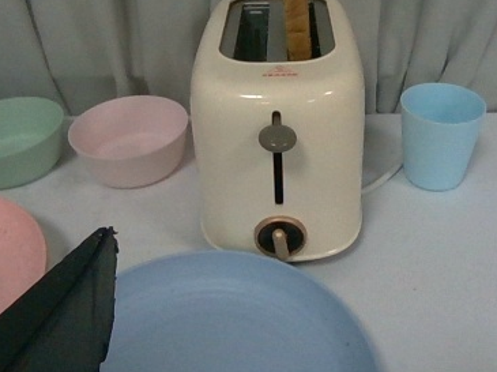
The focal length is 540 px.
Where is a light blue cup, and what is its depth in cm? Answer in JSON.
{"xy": [439, 149], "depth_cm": 47.7}
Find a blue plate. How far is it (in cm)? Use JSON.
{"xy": [230, 339], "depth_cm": 36.8}
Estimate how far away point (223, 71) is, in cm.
38.3
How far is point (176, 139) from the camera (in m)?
0.518
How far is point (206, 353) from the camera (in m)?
0.360
